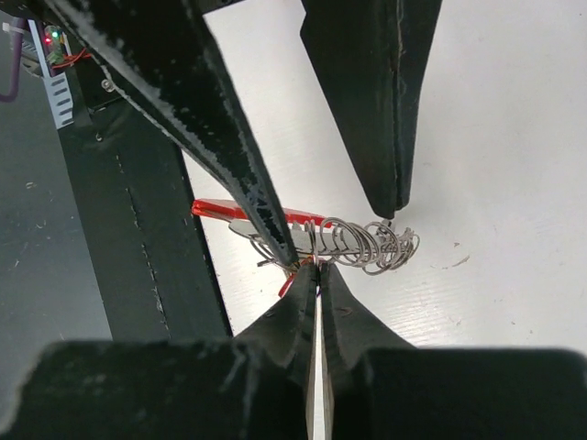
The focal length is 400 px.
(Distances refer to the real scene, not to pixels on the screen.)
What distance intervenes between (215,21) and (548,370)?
1.476 ft

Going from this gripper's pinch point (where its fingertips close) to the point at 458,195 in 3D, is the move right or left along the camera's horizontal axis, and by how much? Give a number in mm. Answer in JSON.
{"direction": "right", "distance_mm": 141}

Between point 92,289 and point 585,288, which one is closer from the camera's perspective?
point 585,288

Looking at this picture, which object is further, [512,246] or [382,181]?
[512,246]

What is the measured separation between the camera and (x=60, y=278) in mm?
460

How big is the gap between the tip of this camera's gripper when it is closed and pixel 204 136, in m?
0.08

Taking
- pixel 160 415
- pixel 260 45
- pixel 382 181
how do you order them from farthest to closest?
pixel 260 45
pixel 382 181
pixel 160 415

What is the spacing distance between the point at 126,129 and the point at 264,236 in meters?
0.38

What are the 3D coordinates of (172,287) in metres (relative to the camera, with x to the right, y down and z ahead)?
(-0.126, 0.071, 0.424)

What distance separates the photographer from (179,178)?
421mm

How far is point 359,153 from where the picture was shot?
12.1 centimetres

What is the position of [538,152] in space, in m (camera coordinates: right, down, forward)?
(0.218, -0.060, 0.335)

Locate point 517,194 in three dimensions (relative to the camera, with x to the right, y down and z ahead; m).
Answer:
(0.201, -0.023, 0.339)

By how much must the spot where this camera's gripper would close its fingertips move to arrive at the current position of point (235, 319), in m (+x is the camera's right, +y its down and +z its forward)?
(-0.068, 0.082, 0.258)

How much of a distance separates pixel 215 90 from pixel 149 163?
378 millimetres

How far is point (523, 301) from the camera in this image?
0.34m

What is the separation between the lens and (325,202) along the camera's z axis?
38.3 cm

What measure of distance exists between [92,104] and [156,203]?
5.09 inches

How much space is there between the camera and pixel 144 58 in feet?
0.23

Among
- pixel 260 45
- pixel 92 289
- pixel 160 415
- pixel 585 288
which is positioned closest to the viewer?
pixel 160 415

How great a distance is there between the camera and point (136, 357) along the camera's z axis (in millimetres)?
34

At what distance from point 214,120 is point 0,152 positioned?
51.5cm

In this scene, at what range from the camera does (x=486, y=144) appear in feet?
1.14

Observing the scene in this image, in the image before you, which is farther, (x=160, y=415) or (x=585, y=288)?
(x=585, y=288)

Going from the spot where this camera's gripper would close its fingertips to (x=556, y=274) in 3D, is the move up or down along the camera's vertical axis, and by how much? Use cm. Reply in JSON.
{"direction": "down", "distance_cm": 2.9}

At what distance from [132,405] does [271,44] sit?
41.2cm

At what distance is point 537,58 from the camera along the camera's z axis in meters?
0.34
